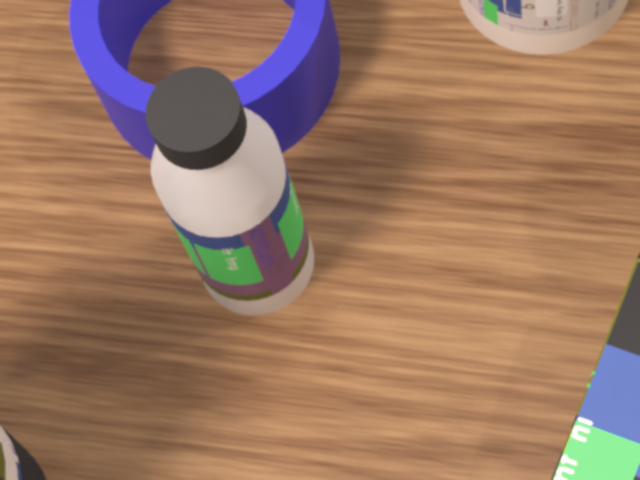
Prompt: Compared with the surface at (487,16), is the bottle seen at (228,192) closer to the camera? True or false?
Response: True

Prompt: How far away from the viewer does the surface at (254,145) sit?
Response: Roughly 52.3 centimetres

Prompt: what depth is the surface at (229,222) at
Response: Roughly 53.4 centimetres

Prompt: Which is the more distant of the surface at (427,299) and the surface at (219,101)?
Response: The surface at (427,299)

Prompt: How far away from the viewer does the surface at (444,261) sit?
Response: Roughly 60.9 centimetres

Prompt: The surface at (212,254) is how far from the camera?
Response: Roughly 55.9 centimetres

